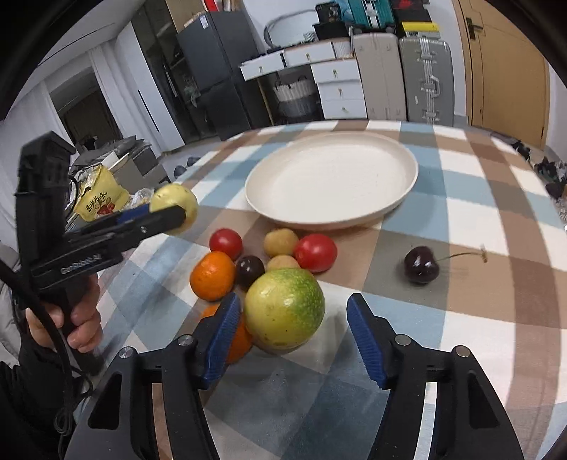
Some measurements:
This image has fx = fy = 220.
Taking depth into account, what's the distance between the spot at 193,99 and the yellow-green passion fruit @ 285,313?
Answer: 148.5 inches
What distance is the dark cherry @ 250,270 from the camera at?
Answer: 7.5 inches
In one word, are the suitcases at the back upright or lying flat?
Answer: Upright
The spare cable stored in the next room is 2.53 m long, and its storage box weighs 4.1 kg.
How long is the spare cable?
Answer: 2.53 m
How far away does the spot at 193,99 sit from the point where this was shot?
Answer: 102.8 inches
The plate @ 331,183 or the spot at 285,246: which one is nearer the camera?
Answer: the spot at 285,246
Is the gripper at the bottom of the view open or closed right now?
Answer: Open
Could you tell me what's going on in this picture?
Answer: A black gripper reaches over a table with a striped, checked cloth, where a round white dish sits behind a cluster of colourful fruits. At the left, a hand holds another black device near a small yellowish fruit. Drawers, suitcases and a door are in the background.
